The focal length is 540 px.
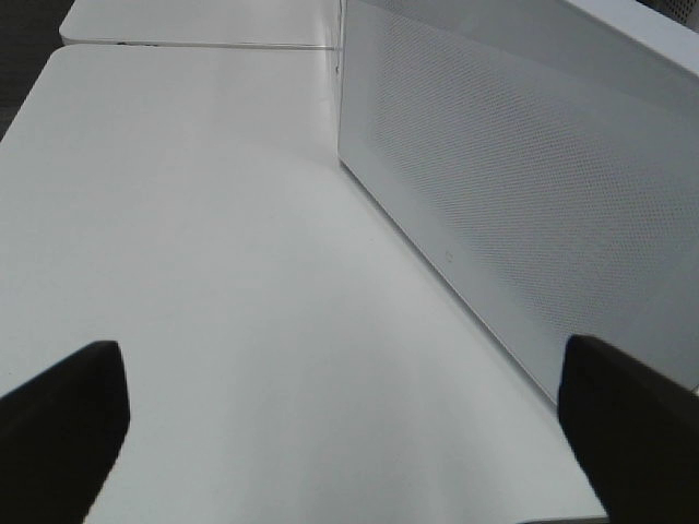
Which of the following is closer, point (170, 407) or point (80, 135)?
point (170, 407)

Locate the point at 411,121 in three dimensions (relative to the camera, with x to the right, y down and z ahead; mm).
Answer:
(47, -87, 402)

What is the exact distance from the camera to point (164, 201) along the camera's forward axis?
49.5cm

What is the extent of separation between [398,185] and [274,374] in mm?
184

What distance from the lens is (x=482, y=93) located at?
0.33 metres

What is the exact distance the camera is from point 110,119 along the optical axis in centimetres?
57.1

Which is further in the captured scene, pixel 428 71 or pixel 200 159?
pixel 200 159

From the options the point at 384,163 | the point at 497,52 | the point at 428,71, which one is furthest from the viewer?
the point at 384,163

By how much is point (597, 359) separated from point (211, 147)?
0.49m

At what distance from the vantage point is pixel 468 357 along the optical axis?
0.40 meters

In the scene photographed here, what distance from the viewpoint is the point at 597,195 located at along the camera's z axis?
280 millimetres

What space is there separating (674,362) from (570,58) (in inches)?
6.34

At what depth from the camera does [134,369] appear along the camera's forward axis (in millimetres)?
383

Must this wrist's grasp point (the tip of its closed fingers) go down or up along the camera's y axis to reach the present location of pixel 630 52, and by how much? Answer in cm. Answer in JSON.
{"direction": "up", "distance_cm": 11.2}

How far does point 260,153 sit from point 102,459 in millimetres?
456

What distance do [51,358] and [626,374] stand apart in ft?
1.28

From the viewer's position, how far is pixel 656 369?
288 millimetres

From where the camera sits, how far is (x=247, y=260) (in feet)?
1.49

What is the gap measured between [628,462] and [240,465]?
0.953 ft

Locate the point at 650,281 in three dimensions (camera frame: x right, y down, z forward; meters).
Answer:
(0.151, 0.021, 0.271)

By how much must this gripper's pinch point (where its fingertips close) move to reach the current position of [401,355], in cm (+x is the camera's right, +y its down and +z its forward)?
(4.0, 5.5, 27.7)

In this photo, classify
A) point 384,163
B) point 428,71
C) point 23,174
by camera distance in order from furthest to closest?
point 23,174 → point 384,163 → point 428,71

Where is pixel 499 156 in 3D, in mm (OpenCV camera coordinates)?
(94, -50, 333)

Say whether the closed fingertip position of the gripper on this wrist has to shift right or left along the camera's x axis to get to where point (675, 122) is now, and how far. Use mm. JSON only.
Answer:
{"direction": "right", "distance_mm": 139}

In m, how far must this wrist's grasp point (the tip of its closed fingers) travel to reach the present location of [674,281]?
0.21

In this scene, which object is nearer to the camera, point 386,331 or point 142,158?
point 386,331

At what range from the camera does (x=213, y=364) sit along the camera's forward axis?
0.39m
